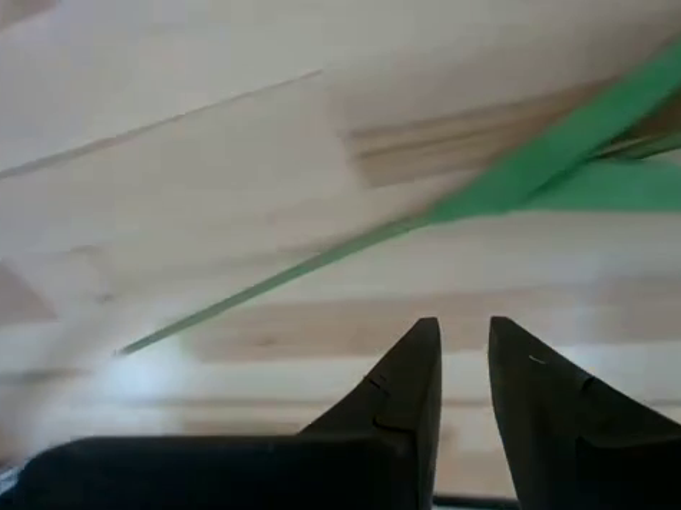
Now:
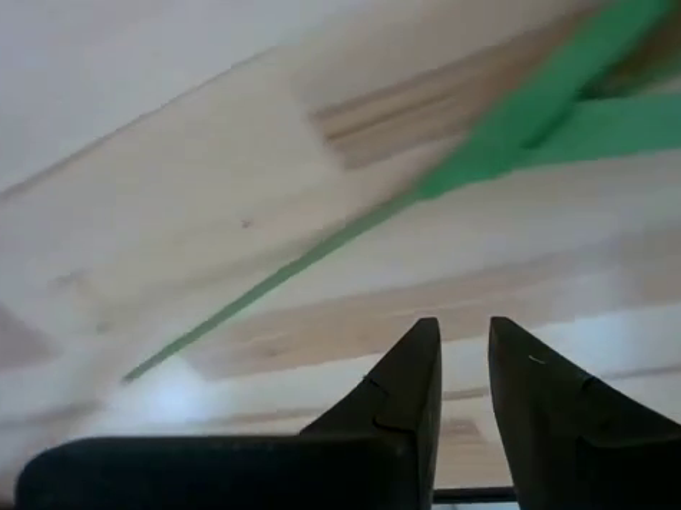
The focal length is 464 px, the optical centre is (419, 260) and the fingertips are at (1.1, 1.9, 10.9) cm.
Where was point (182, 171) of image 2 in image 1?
[211, 167]
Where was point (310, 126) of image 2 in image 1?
[340, 145]
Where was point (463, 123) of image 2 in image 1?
[484, 161]
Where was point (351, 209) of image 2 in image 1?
[366, 223]
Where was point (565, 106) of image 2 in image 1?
[576, 161]
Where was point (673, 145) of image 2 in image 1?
[667, 208]
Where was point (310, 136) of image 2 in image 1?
[339, 153]
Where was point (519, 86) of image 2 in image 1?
[538, 137]
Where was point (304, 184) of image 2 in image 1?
[326, 194]
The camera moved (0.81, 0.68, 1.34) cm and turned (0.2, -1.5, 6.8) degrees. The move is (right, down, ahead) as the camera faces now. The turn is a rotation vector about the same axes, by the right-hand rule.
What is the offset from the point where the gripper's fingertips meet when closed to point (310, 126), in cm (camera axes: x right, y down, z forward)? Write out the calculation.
Match in image 1: (340, 145)
Lens distortion: small
Corrected for the turn = (340, 145) rotated by (-0.2, 1.5, -6.8) degrees = (340, 157)
Parallax in y = 157 - 126 = 31 px
Pixels from centre = 157 - 260 = -103 px
Depth = (focal length * move down - pixels from centre * move ahead) / parallax = (464 * 0.68 - (-103) * 1.34) / 31 = (315.52 - (-138.02)) / 31 = 453.54 / 31 = 14.6 cm
Right of the camera = (x - centre x) * depth / focal length = (310 - 419) * 14.6 / 464 = -3.4 cm
Down from the camera = (y - centre y) * depth / focal length = (126 - 260) * 14.6 / 464 = -4.2 cm
From the fingertips = (right, down, depth) - fingertips = (-3.4, -4.2, 14.6) - (1.1, 1.9, 10.9) = (-4.5, -6.1, 3.7) cm
Between the fingers? no
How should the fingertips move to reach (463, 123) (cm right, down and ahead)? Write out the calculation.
Match in image 1: (484, 161)
Lens distortion: small
Corrected for the turn = (484, 161) rotated by (-0.2, 1.5, -6.8) degrees = (484, 155)
Parallax in y = 155 - 123 = 32 px
Pixels from centre = 155 - 260 = -105 px
Depth = (focal length * move down - pixels from centre * move ahead) / parallax = (464 * 0.68 - (-105) * 1.34) / 32 = (315.52 - (-140.7)) / 32 = 456.22 / 32 = 14.3 cm
Right of the camera = (x - centre x) * depth / focal length = (463 - 419) * 14.3 / 464 = 1.4 cm
Down from the camera = (y - centre y) * depth / focal length = (123 - 260) * 14.3 / 464 = -4.2 cm
From the fingertips = (right, down, depth) - fingertips = (1.4, -4.2, 14.3) - (1.1, 1.9, 10.9) = (0.3, -6.1, 3.4) cm
Between the fingers? no
